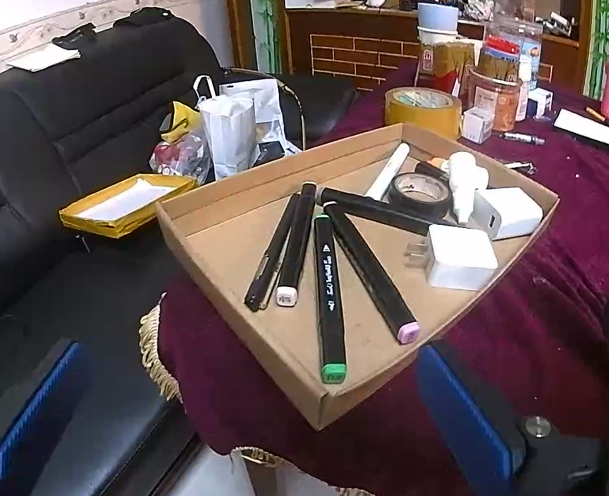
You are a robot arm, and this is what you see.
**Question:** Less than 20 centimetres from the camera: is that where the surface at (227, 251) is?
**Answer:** No.

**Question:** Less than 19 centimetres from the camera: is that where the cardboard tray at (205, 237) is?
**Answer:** No.

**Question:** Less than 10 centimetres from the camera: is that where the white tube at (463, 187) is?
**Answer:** No.

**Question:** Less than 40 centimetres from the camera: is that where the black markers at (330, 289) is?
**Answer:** Yes.

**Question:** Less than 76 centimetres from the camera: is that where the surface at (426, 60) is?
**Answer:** Yes.

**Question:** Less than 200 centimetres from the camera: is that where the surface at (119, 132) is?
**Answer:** Yes.

